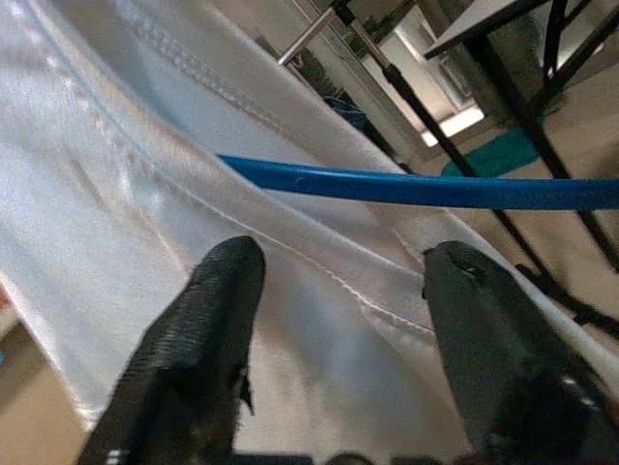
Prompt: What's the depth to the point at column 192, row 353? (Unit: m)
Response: ~0.060 m

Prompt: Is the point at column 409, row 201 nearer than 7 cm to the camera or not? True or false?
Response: False

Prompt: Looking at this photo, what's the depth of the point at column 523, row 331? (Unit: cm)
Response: ~6.4 cm

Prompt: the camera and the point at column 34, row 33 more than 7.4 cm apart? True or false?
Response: True

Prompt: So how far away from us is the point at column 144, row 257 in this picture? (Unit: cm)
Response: ~11.8 cm

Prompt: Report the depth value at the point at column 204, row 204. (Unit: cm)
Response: ~10.9 cm

